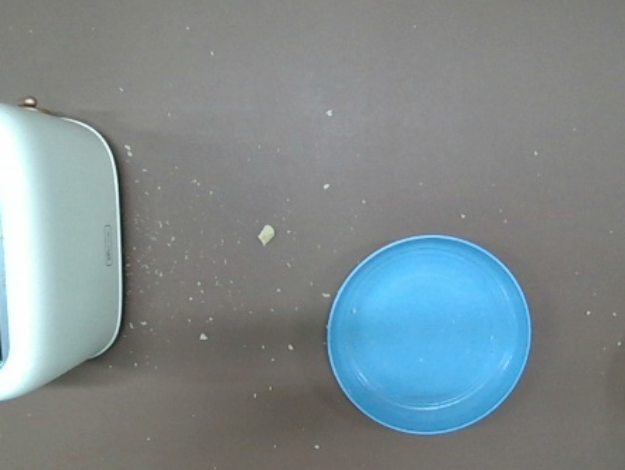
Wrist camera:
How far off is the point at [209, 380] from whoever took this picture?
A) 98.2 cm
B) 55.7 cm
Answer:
B
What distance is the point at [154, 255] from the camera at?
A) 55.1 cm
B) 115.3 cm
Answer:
A
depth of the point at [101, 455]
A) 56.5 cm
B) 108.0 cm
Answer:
A
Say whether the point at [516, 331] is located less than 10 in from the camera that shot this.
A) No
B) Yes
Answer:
A
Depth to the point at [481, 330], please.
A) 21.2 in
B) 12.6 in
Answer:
A
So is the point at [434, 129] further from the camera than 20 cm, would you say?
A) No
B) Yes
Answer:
B
